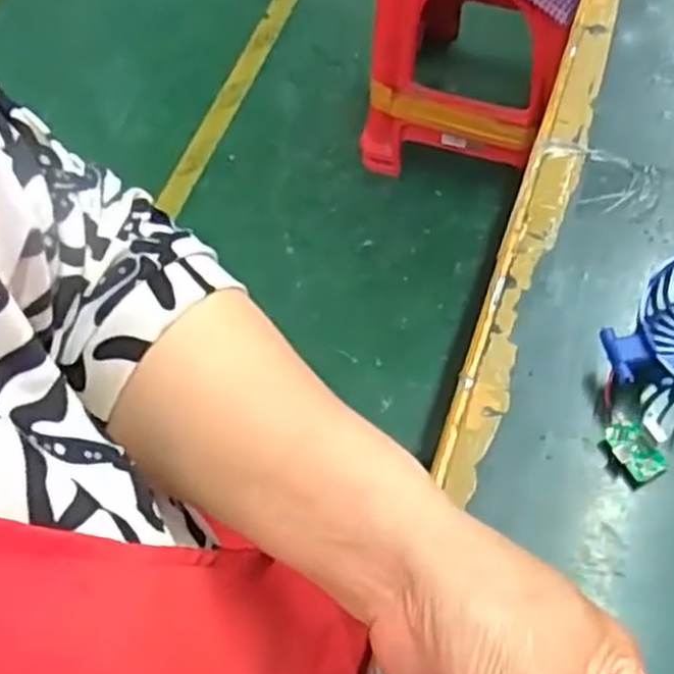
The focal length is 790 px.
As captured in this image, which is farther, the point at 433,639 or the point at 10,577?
the point at 433,639

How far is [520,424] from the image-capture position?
0.381 m

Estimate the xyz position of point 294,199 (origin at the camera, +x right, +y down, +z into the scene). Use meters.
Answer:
(-0.069, -0.234, 1.419)

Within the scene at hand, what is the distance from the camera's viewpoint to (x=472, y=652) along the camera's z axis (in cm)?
23.6

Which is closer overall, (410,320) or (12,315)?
(12,315)

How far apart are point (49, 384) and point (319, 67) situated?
1315 millimetres

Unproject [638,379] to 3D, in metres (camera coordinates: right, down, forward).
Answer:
(0.153, 0.022, 0.384)

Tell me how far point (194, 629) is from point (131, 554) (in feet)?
0.168

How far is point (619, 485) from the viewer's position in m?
0.361

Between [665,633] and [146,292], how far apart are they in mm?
260

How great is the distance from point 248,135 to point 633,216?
1.113 metres

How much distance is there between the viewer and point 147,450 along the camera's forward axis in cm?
31.8

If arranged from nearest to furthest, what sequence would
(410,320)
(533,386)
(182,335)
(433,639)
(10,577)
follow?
(10,577), (433,639), (182,335), (533,386), (410,320)

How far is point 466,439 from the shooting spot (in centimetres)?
38.1

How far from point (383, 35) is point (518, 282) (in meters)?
0.892

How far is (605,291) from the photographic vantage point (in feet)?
1.363

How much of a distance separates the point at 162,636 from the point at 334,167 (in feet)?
3.972

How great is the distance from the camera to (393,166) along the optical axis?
1385 millimetres

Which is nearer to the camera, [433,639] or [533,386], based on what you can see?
[433,639]

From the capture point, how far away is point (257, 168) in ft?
4.729

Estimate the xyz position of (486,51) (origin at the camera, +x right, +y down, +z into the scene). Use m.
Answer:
(0.297, -0.549, 1.574)

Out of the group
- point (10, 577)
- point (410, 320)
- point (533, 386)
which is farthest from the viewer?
point (410, 320)

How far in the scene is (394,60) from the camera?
1.228 meters
